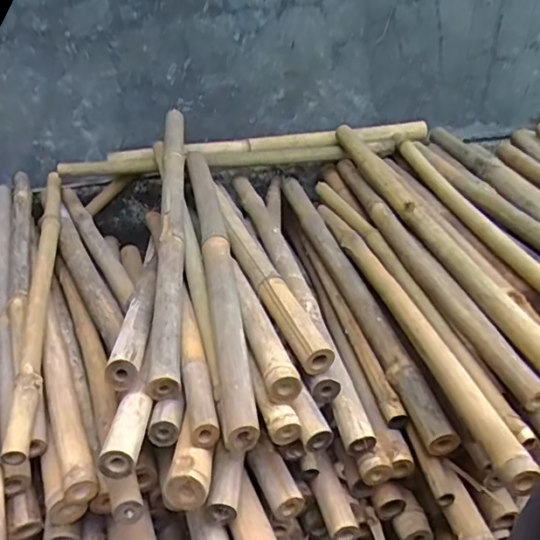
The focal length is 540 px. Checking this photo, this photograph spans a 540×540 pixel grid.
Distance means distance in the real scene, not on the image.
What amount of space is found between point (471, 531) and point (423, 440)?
101mm

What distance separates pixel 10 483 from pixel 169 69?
0.71 meters

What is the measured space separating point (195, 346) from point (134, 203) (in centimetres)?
52.1

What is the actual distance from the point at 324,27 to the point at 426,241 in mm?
440

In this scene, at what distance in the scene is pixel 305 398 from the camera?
0.58 metres

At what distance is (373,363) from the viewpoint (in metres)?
0.71

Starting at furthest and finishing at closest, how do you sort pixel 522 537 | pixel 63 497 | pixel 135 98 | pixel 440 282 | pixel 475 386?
pixel 135 98
pixel 440 282
pixel 475 386
pixel 63 497
pixel 522 537

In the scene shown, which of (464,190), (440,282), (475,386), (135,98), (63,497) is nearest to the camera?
(63,497)

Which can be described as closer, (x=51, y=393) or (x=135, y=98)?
(x=51, y=393)

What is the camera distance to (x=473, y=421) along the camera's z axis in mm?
548

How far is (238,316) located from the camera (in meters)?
0.61

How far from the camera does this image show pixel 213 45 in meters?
0.95

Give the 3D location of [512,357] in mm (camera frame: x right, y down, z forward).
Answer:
(266, 96, 594)

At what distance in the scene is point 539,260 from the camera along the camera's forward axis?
72.7 cm

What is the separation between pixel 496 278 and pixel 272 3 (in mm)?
577

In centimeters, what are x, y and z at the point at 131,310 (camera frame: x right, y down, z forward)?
(-17.0, 5.0, 66.2)

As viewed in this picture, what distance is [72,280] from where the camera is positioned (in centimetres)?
82.1

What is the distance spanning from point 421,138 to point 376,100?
11.3 cm

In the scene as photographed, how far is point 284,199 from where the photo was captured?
39.73 inches

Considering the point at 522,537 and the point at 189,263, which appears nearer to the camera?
the point at 522,537

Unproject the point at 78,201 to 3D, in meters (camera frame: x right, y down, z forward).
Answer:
(-0.349, -0.125, 0.985)

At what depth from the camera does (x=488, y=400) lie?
576 millimetres

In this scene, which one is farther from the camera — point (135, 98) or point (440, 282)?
point (135, 98)
